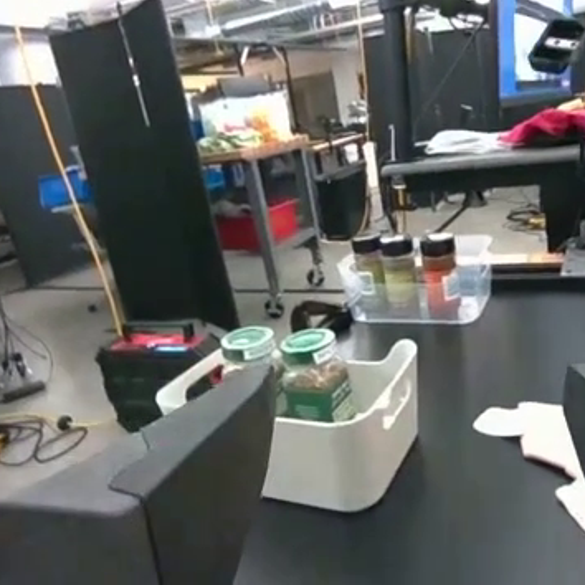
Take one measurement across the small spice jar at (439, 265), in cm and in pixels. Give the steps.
Actual span ≈ 11.1 cm
Endpoints: (436, 233), (445, 318)
Span in pixels = sqrt((445 - 436)^2 + (318 - 233)^2) = 85 px
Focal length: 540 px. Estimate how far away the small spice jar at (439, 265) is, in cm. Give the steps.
Distance = focal length * actual span / span in pixels = 540 * 11.1 / 85 = 70.5 cm
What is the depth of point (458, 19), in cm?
126.0
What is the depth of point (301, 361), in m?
0.411
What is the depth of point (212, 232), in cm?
281.1
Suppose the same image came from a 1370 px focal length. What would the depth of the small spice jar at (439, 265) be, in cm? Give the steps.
Distance = focal length * actual span / span in pixels = 1370 * 11.1 / 85 = 178.9 cm
